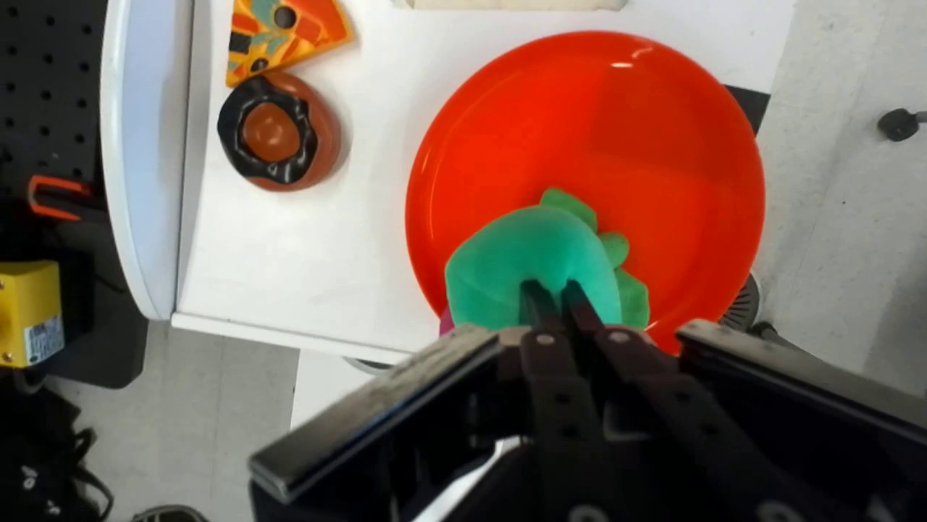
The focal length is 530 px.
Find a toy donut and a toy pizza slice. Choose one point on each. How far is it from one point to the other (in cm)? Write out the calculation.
Toy donut: at (279, 134), depth ≈ 26.0 cm
Toy pizza slice: at (286, 32), depth ≈ 25.5 cm
Difference in the image plane ≈ 4.8 cm
Depth difference = 26.0 − 25.5 = 0.5 cm
Straight-line distance = √(difference in the image plane² + depth difference²) = √(4.8² + 0.5²) = 4.8 cm
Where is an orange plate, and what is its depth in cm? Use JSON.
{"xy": [615, 117], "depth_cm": 27.5}
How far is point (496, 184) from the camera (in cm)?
28.5
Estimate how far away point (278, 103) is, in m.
0.256
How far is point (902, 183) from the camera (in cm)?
110.2
